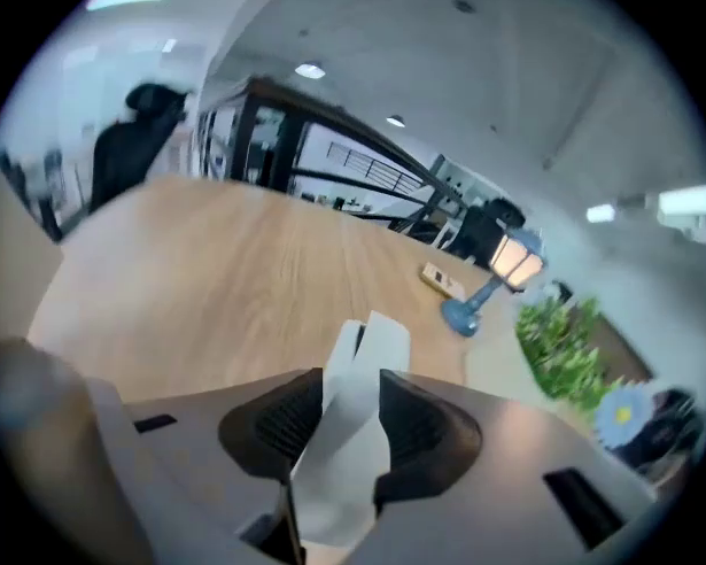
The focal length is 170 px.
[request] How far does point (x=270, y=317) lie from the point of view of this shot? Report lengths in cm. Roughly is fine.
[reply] Approximately 15 cm.
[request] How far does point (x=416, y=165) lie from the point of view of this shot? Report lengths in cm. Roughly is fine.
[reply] Approximately 89 cm.
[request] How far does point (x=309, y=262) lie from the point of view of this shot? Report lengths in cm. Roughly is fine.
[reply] Approximately 23 cm.
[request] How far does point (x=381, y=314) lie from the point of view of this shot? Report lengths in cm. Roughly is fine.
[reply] Approximately 21 cm.
